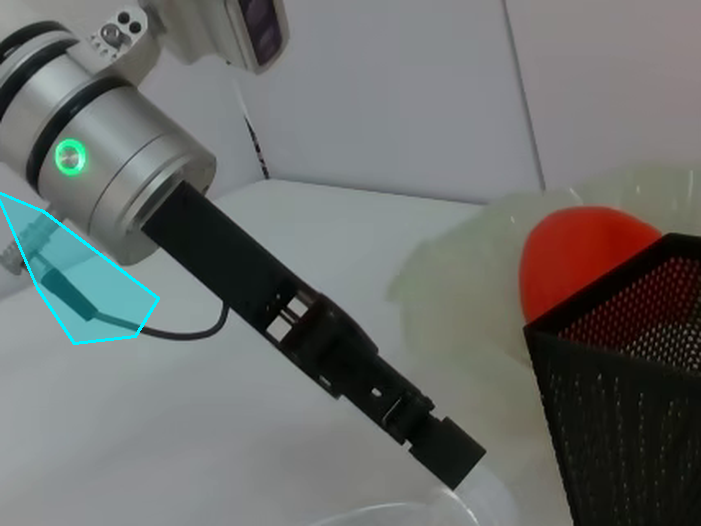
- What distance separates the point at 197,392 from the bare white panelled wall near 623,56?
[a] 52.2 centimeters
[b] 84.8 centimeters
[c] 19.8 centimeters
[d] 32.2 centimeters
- d
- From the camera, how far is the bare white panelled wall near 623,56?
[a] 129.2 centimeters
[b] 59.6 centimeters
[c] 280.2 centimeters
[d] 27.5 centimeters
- b
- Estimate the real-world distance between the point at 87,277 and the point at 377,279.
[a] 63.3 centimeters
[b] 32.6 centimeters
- b
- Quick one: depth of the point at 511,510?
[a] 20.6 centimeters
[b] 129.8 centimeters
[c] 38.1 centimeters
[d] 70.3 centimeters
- c
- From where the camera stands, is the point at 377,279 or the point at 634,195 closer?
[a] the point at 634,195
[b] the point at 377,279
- a
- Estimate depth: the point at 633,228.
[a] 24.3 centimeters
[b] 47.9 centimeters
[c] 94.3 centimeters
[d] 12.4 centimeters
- b
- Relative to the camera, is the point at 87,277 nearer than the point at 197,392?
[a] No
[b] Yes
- a
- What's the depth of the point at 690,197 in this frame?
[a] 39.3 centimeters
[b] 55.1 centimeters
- b
